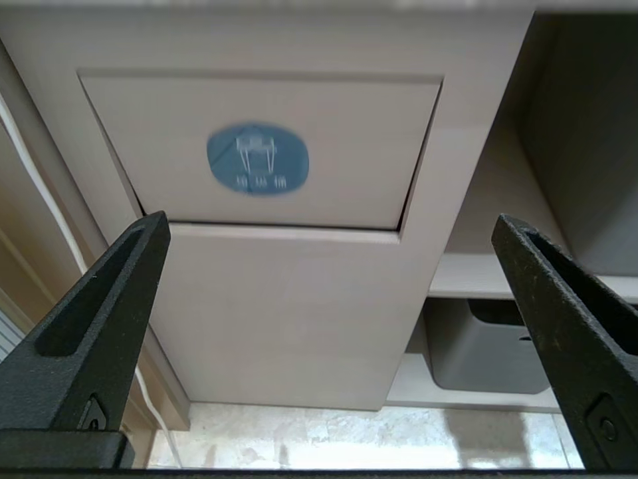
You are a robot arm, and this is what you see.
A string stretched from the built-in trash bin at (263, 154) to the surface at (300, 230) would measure 12 centimeters.
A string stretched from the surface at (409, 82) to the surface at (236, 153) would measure 17 centimeters.
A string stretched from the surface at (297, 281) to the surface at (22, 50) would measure 37 centimeters.
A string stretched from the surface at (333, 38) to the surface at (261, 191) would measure 18 centimeters.
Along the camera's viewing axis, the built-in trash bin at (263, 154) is 41 centimeters out.
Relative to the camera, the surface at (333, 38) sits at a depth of 32 centimeters.
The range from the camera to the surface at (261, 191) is 46 centimeters.
